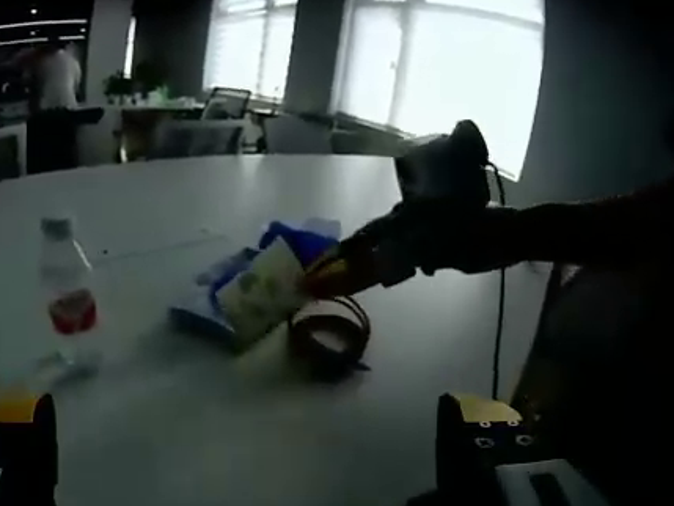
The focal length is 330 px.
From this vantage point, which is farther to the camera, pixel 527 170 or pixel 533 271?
pixel 527 170

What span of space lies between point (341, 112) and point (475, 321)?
2850 mm

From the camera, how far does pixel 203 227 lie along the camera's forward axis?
0.614 meters

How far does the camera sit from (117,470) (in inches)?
7.77

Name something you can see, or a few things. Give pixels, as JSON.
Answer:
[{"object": "black cable coil", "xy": [329, 333]}, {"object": "water bottle", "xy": [63, 299]}]

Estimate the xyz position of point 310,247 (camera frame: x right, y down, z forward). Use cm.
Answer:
(-4.5, -0.9, 56.5)

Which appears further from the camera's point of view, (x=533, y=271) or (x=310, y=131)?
(x=310, y=131)

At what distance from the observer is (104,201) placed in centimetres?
62.0

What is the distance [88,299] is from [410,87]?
9.020 ft

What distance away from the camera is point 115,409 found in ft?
0.821

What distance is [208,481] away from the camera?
0.224m

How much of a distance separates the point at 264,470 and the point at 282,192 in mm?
730

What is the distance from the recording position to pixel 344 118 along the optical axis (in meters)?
2.935

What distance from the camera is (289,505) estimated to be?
0.743 ft

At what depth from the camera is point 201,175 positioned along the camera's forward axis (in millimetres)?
894

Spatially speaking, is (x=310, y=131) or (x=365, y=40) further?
(x=365, y=40)

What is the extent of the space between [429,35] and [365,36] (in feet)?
2.184

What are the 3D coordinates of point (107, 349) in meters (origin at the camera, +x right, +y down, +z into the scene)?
(-0.259, 0.117, 0.308)
